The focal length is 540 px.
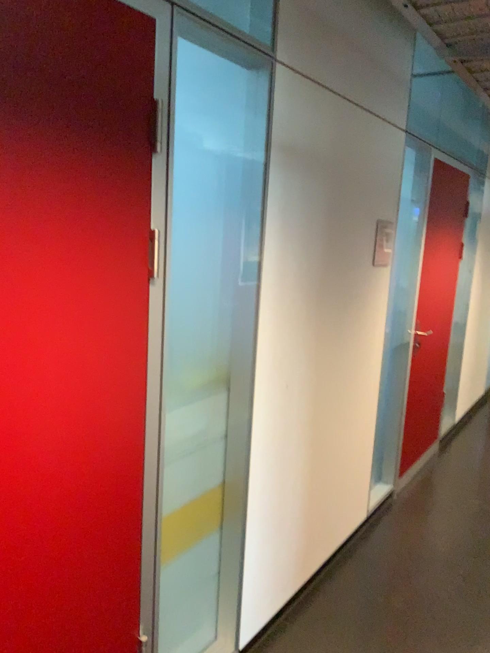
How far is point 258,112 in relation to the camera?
1.72 meters

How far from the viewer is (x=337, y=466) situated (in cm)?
265

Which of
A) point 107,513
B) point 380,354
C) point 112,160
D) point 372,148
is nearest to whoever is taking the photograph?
point 112,160

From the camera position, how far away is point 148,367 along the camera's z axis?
1.42m

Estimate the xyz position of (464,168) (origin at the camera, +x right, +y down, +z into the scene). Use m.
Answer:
(1.61, -1.11, 3.98)

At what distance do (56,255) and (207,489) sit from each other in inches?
44.4

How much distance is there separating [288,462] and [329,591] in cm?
76

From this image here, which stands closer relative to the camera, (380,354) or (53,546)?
(53,546)

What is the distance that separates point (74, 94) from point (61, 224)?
27cm

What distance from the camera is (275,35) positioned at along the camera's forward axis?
170 centimetres

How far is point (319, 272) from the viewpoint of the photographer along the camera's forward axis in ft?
7.13

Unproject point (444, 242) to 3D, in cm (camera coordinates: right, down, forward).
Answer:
(139, -53, 378)

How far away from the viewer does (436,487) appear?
11.8ft

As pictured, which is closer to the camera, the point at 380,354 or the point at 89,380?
the point at 89,380

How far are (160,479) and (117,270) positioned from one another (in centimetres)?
68

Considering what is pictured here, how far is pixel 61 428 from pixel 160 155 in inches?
27.7

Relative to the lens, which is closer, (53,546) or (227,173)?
(53,546)

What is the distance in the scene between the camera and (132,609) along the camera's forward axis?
1512mm

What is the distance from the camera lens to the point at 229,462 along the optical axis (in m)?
1.97

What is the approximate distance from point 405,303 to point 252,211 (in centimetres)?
177

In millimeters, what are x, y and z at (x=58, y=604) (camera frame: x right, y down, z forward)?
(-435, 670, 1276)

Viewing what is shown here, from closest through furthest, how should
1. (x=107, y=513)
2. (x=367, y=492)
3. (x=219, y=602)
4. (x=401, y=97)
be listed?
(x=107, y=513), (x=219, y=602), (x=401, y=97), (x=367, y=492)

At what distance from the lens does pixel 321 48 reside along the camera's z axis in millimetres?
1951
